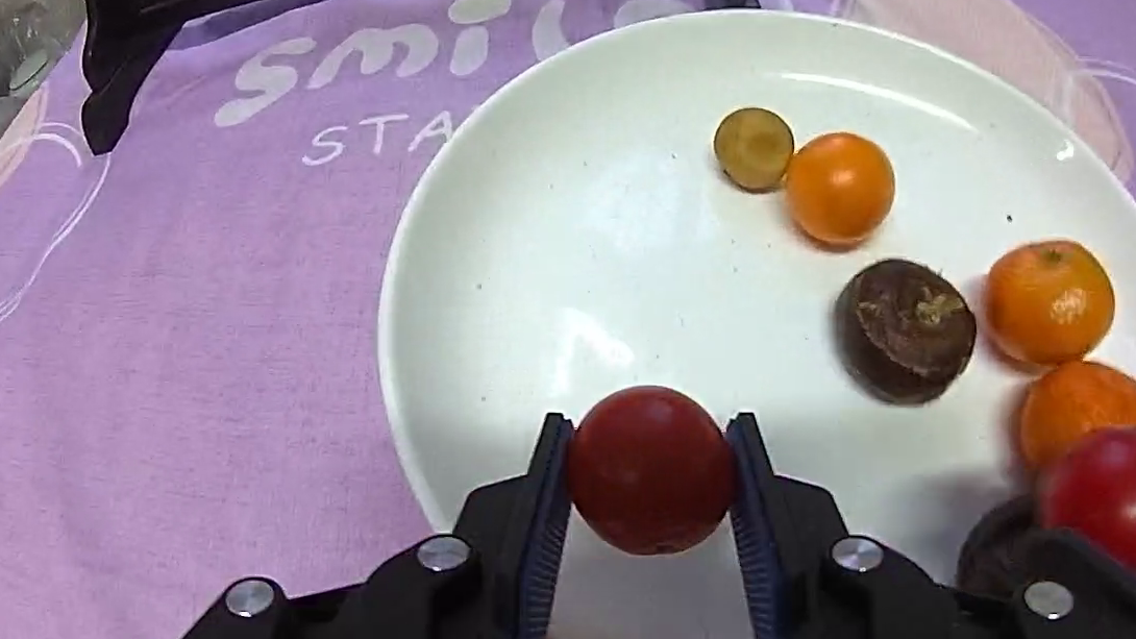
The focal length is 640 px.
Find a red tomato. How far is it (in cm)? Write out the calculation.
Position in the image: (650, 470)
Edges: (585, 518), (716, 425)
Size in the image = √((716 − 585)² + (518 − 425)²) = 161 px
Actual size ≈ 2.8 cm
Depth = focal length × actual size / size in the image = 640 × 2.8 / 161 = 11.1 cm
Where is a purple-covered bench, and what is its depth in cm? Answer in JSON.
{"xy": [136, 382], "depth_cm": 17.1}
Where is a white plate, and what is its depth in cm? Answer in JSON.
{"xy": [492, 257], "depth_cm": 19.3}
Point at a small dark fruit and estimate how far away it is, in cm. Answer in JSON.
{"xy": [906, 333], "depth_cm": 16.4}
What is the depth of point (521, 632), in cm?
6.9
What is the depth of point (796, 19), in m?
0.244
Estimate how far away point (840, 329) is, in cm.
17.6
